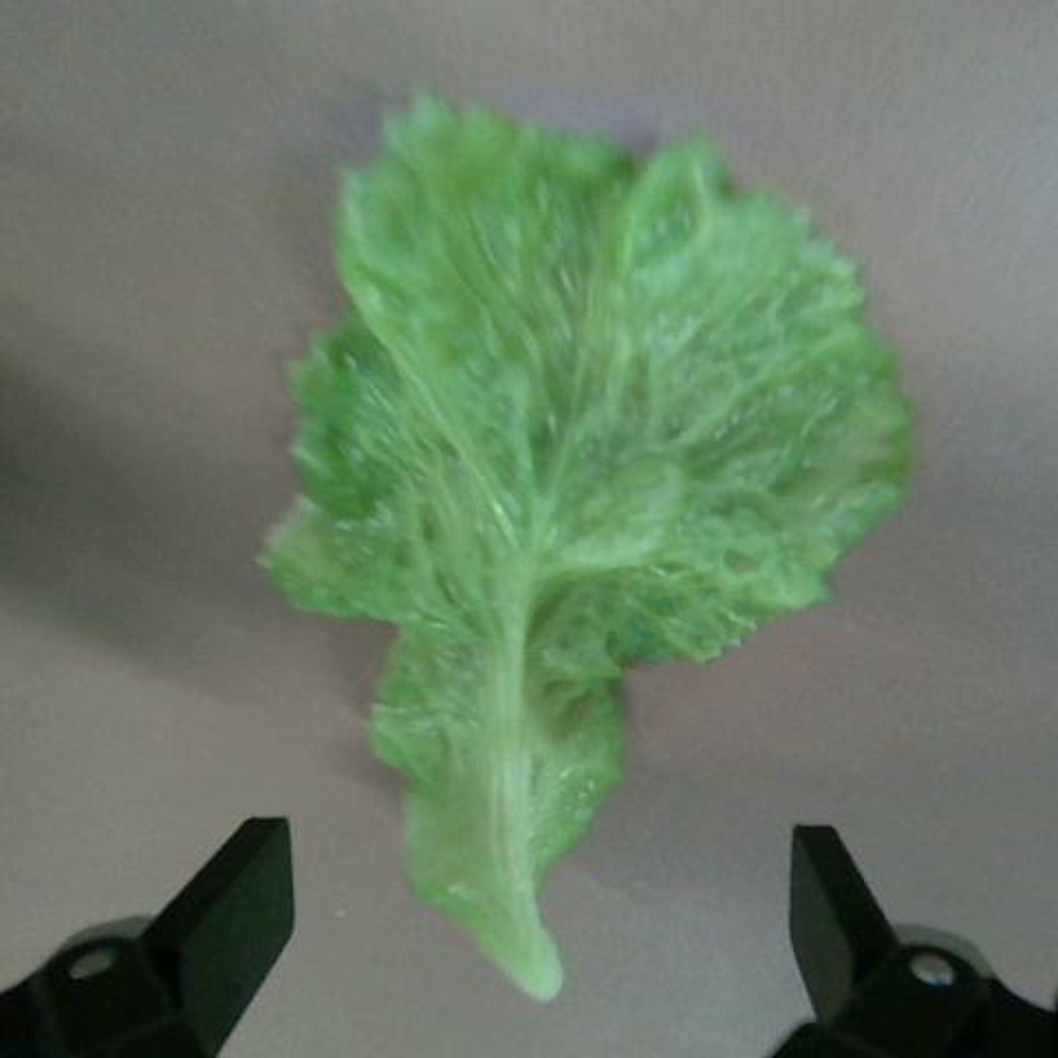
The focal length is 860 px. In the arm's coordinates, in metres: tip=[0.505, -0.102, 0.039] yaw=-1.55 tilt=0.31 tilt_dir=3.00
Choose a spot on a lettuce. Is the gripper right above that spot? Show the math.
Lettuce: at (602, 406)
Spot straight below the gripper: (558, 769)
Offset right in the picture ≈ 0.011 m
Offset up in the picture ≈ 0.080 m
Picture right, in the arm's axes = (cos(yaw), sin(yaw)) = (cos(-1.55), sin(-1.55)) = (0.021, -1.000)
Picture up, in the arm's axes = (-sin(yaw), cos(yaw)) = (1.000, 0.021)
Move = offset right · picture right + offset up · picture up = 0.011 · (0.021, -1.000) + 0.080 · (1.000, 0.021) = (0.080, -0.009) m
Target = tip + move = (0.505, -0.102) + (0.080, -0.009) = (0.585, -0.111) m
Distance to move = √(0.080² + (-0.009)²) = 0.081 m
Lined up (within 0.02 m)? 0.081 ≥ 0.02, so no
